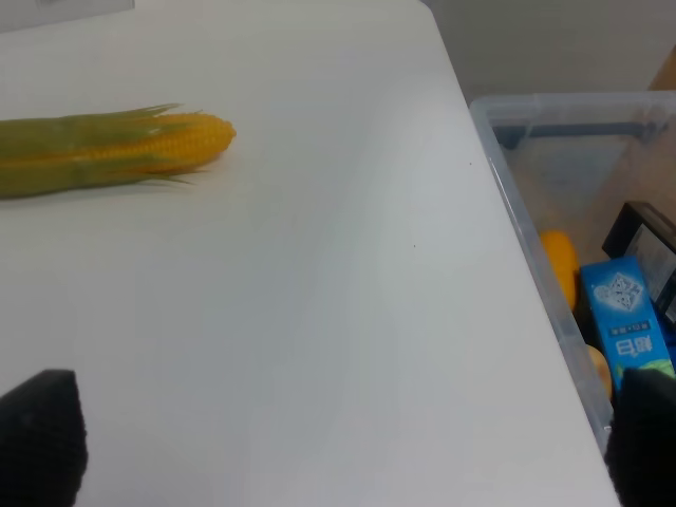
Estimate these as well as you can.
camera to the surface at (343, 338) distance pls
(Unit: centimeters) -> 43.1 centimetres
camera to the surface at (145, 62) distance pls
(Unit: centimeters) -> 57.1 centimetres
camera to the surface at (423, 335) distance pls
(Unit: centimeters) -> 44.1 centimetres
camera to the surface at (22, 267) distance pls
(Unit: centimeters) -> 43.0 centimetres
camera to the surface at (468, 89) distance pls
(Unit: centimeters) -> 87.8 centimetres
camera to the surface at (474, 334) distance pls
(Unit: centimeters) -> 44.7 centimetres
